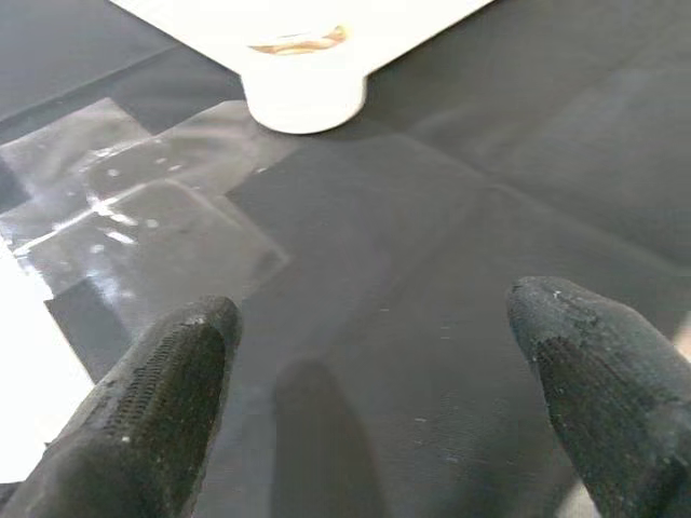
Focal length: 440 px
Q1. Now find how far the surface at (488, 407) is from the surface at (421, 83).
A1. 15.8 cm

Q2. From this vantage point, how far off is the surface at (172, 151)?
A2. 18.9 cm

Q3. Tell me the depth offset from the surface at (207, 180) to the surface at (421, 83).
A3. 3.5 cm

Q4. distance camera the surface at (231, 117)
A4. 20.2 cm

Q5. From the camera, how far is the surface at (573, 136)?
A5. 18.5 cm

Q6. Is the surface at (488, 407) less than 5 cm out from the lens?
A6. no

